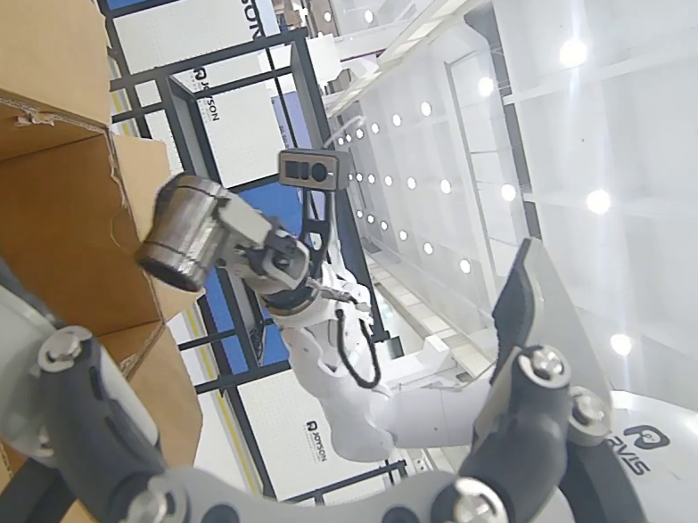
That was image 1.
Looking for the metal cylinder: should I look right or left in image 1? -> left
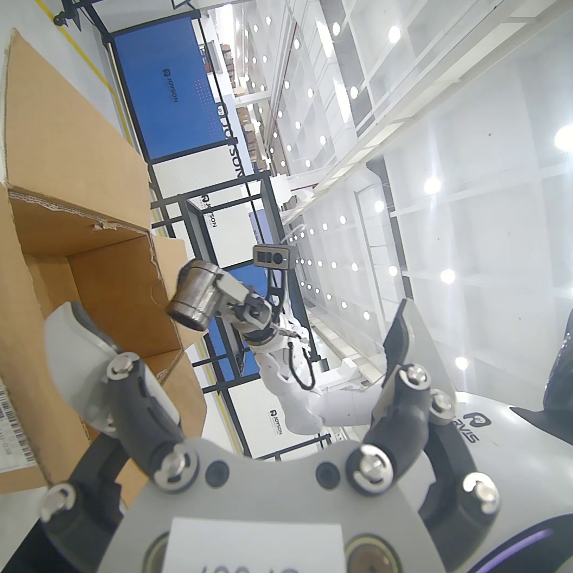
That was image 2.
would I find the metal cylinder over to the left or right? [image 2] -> left
